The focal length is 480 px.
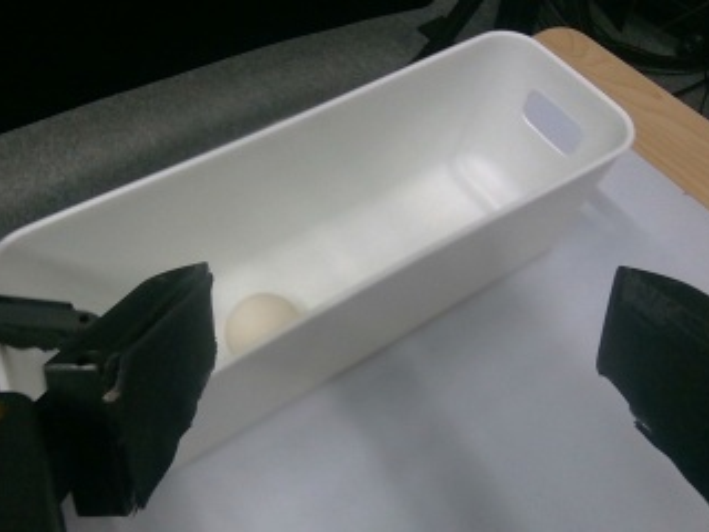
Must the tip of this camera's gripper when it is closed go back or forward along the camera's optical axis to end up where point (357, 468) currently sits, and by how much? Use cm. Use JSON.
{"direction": "forward", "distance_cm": 12.4}

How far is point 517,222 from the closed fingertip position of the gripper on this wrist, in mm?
122

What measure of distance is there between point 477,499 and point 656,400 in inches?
6.94

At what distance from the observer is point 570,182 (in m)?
0.206

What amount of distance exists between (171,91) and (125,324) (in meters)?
1.499

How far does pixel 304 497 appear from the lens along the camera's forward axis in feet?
0.757

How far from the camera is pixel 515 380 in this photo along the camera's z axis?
0.256 meters

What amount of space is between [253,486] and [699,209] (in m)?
0.318

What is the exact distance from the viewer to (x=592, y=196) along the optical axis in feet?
1.041

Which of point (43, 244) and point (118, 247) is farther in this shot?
point (118, 247)

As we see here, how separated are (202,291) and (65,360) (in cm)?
2.7

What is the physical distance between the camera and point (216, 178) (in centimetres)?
22.6

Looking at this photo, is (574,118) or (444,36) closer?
(574,118)

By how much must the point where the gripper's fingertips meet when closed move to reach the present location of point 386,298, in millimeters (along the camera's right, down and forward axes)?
(4, 7, 89)

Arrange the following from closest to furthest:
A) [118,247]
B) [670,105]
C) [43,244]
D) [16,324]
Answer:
[16,324], [43,244], [118,247], [670,105]

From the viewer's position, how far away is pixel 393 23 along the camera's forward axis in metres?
1.512

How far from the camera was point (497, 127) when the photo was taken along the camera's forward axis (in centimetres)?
29.5

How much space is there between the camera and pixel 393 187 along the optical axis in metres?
0.312

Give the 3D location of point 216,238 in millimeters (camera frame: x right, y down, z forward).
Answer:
(-74, -15, 259)

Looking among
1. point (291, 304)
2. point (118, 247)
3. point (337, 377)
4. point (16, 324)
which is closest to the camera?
point (16, 324)

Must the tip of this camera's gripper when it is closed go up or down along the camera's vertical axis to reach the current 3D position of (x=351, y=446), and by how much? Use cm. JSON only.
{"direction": "down", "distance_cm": 8.4}

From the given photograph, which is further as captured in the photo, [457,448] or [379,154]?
[379,154]

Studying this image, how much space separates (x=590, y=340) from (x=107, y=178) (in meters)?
1.270

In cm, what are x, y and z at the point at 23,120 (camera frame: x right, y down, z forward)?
(-76.2, -33.4, 110.5)

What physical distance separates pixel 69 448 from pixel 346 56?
152.4 cm

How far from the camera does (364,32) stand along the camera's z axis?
4.896 feet

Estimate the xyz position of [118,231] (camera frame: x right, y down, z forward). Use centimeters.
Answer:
(-10.7, -1.6, 22.0)
